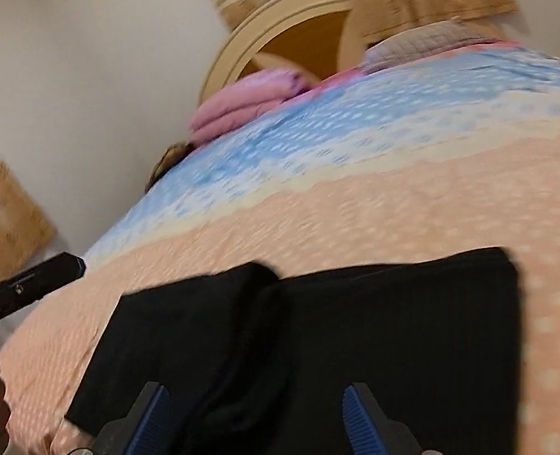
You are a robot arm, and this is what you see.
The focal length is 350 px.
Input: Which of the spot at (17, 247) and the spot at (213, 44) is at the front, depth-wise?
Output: The closer one is the spot at (17, 247).
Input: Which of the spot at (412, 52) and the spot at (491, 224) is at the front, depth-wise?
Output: The closer one is the spot at (491, 224).
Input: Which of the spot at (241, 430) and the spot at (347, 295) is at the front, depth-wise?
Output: The closer one is the spot at (241, 430).
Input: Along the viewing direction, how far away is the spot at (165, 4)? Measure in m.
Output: Roughly 1.83 meters.
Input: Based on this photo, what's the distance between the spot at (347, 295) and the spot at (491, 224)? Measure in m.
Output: Straight line: 0.12 meters.
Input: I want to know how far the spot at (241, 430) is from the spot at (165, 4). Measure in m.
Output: Just about 2.39 meters.
